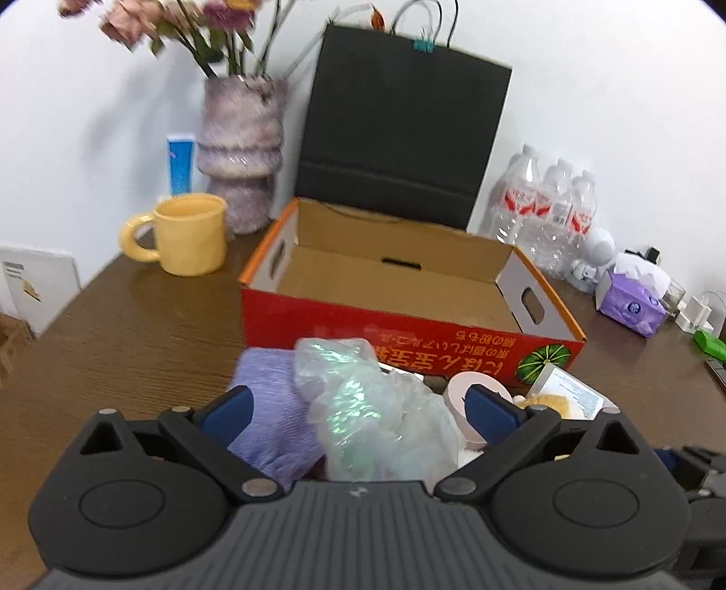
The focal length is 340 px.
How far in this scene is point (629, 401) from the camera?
330mm

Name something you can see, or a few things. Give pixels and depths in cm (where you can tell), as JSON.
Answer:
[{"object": "shiny clear plastic bag", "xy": [377, 422]}, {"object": "black paper bag", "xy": [399, 136], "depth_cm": 40.8}, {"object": "pink round jar", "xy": [456, 391], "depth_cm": 23.7}, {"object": "yellow mug", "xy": [191, 241], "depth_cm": 35.8}, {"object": "purple knit pouch", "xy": [272, 409], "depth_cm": 19.6}, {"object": "open red cardboard box", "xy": [409, 325], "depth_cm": 27.6}]

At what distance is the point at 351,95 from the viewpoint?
1.241 ft

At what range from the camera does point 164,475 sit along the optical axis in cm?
5.5

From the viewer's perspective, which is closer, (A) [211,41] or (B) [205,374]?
(B) [205,374]

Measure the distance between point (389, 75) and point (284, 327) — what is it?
1.115 feet

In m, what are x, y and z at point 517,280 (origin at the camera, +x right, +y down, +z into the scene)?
(0.225, -0.035, 0.450)

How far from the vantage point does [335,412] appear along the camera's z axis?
0.153m

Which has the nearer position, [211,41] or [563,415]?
[563,415]

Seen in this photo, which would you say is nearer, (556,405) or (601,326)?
(556,405)

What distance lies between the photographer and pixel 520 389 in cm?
32.2

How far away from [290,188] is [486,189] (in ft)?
1.153

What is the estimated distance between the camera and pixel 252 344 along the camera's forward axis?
0.975ft

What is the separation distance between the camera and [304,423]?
0.642 ft

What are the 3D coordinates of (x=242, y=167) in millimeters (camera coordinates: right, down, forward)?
(-165, -191, 424)

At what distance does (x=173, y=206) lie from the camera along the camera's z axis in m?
0.388

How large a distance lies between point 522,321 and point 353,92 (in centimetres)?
37.2

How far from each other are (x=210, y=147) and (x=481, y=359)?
17.11 inches
